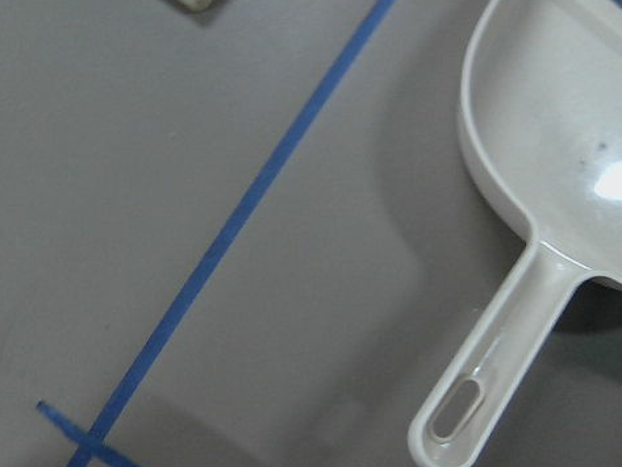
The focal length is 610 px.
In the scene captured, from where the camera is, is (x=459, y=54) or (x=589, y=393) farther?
(x=459, y=54)

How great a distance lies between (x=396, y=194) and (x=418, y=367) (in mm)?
104

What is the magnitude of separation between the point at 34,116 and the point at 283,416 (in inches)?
9.14

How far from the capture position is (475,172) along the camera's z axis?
13.42 inches

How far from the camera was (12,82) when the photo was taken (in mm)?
378

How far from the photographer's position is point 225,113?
375 mm

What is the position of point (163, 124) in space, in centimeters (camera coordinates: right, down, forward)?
(-8.9, -6.6, 37.4)

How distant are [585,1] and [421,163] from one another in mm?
145

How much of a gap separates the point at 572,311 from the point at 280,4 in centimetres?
25.8

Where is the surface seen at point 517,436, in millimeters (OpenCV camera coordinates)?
(120, 118, 349)

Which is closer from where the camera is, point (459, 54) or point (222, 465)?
point (222, 465)

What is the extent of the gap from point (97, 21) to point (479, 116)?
240mm

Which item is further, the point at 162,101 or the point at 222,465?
the point at 162,101

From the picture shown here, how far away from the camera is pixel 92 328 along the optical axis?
0.358 m

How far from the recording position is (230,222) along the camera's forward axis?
366 millimetres

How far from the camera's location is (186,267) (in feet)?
1.191

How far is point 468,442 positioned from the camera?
0.273m

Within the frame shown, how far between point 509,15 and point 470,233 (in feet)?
0.451

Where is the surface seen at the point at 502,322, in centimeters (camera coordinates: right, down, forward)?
(9.4, 4.4, 29.5)

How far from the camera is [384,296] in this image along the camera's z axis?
0.360 metres

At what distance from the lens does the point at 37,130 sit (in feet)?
1.227
